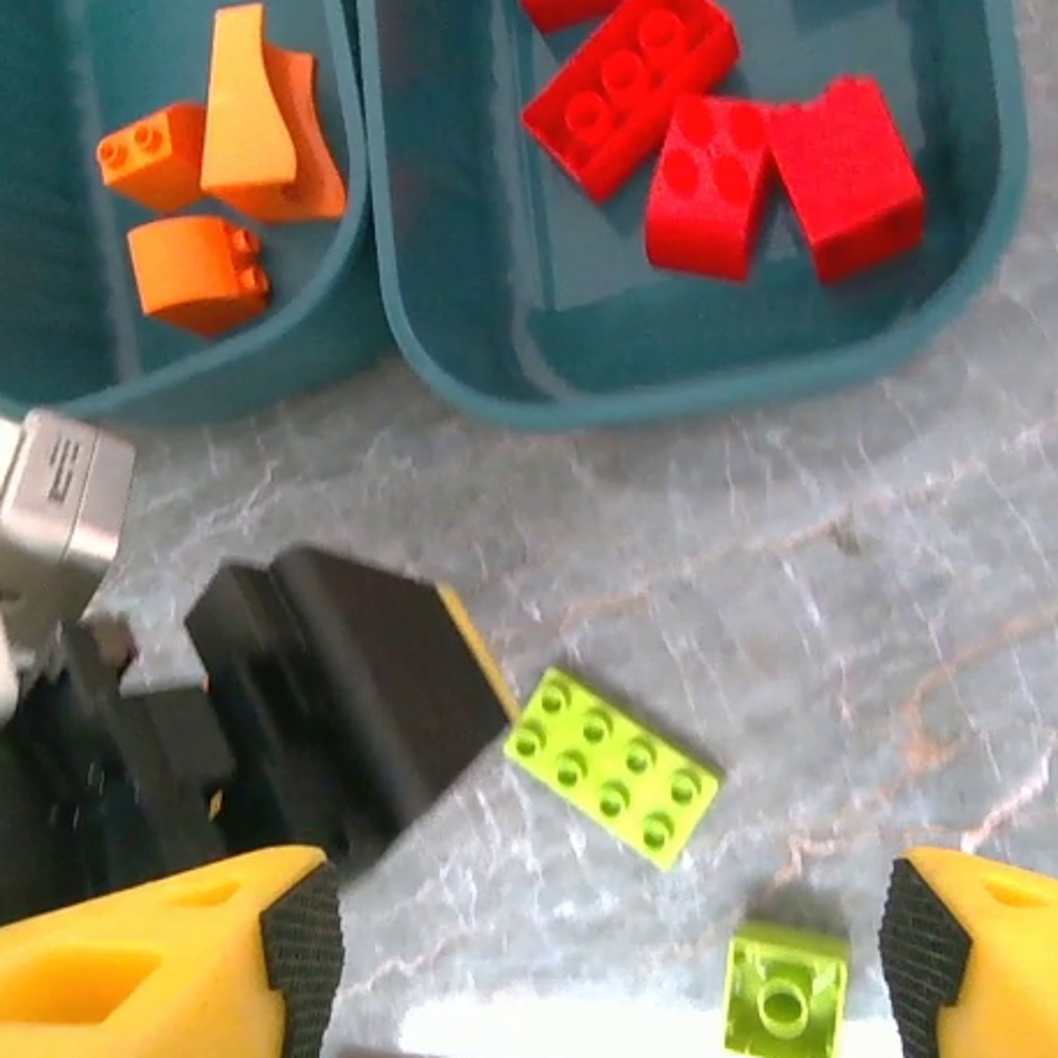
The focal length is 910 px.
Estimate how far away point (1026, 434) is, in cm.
25.7
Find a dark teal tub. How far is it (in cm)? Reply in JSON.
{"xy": [533, 311], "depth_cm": 30.2}
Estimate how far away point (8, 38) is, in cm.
33.9
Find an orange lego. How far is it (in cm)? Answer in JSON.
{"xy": [197, 276], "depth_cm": 31.5}
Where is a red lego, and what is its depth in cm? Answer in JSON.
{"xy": [841, 156], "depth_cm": 24.4}
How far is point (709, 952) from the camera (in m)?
0.27
